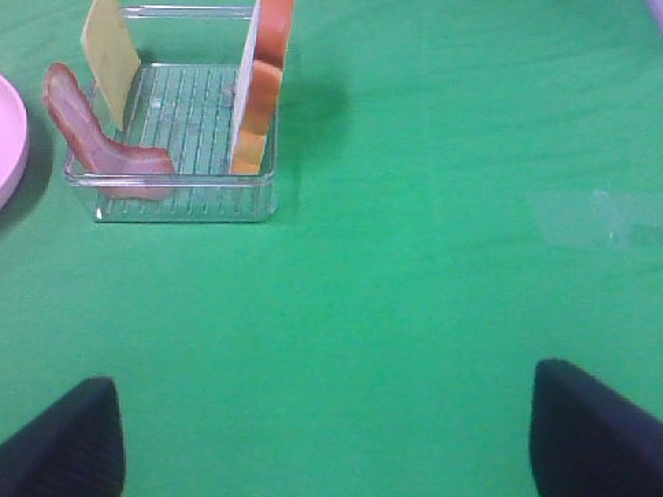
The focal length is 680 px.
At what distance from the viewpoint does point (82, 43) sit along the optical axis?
45.2 cm

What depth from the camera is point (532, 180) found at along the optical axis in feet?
1.620

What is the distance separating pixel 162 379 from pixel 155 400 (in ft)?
0.042

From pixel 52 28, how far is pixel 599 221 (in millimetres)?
472

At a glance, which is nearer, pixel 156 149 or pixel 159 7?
pixel 156 149

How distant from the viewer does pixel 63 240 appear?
1.463 ft

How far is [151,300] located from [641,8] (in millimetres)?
513

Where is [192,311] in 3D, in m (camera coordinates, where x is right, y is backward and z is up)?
(-0.084, -0.415, -0.038)

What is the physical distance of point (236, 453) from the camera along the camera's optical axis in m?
0.361

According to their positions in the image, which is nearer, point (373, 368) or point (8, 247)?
point (373, 368)

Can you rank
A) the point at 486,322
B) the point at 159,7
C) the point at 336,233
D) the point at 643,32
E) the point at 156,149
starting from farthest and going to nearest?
the point at 643,32 → the point at 159,7 → the point at 156,149 → the point at 336,233 → the point at 486,322

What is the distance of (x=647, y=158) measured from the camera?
0.511 metres

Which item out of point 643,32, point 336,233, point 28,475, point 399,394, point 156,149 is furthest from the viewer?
point 643,32

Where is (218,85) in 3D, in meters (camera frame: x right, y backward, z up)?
(-0.091, -0.551, 0.132)

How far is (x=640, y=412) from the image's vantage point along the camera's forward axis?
9.8 cm

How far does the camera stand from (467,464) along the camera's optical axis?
1.185 ft

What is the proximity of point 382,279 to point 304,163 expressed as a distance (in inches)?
4.54

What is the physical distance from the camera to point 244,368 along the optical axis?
39.1 centimetres

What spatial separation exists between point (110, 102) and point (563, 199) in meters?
0.330

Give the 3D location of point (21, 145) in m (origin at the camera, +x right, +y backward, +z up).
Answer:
(-0.209, -0.460, 0.069)

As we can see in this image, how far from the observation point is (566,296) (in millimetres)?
431

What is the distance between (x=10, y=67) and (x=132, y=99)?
4.32 inches

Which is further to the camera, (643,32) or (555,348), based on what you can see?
(643,32)
